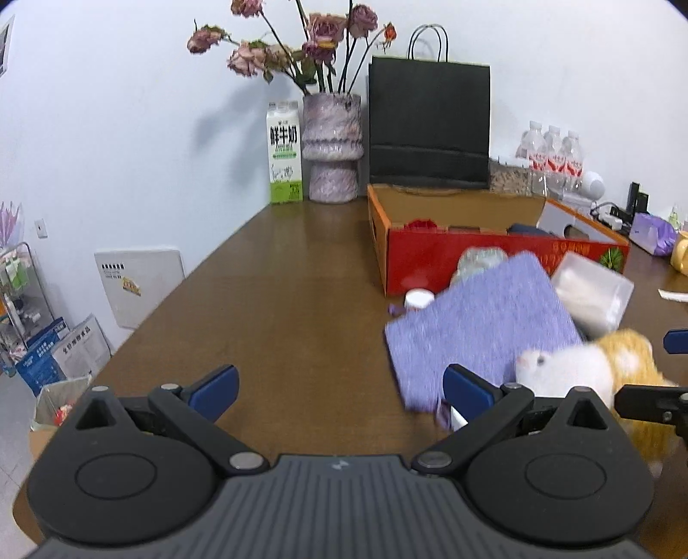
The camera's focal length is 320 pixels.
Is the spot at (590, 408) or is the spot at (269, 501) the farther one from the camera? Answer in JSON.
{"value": "spot at (590, 408)"}
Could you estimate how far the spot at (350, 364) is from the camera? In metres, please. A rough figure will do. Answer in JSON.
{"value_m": 0.24}
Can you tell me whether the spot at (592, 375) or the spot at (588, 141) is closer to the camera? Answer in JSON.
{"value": "spot at (592, 375)"}
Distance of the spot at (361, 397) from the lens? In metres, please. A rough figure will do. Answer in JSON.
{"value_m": 0.21}
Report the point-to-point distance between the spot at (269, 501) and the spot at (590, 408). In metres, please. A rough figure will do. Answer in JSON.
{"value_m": 0.09}
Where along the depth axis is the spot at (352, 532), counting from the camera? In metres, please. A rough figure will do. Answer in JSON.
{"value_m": 0.04}
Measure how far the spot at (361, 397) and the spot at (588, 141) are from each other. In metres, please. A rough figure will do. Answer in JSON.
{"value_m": 0.90}
